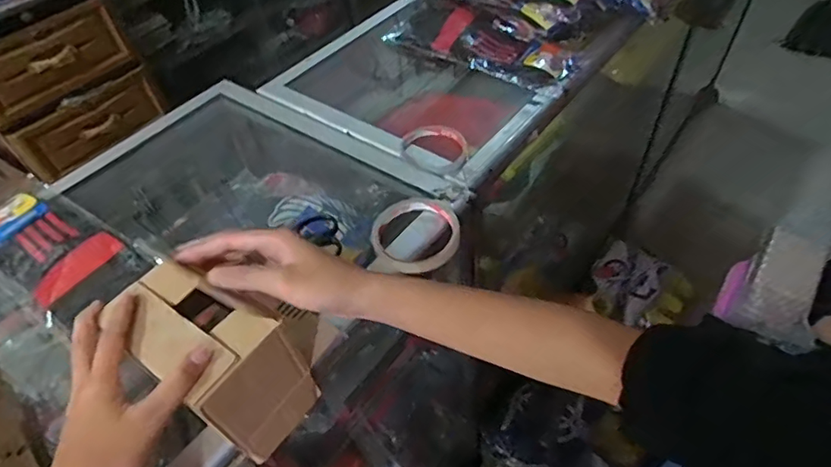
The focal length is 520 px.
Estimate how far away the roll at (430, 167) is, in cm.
64.6
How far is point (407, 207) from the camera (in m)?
0.515
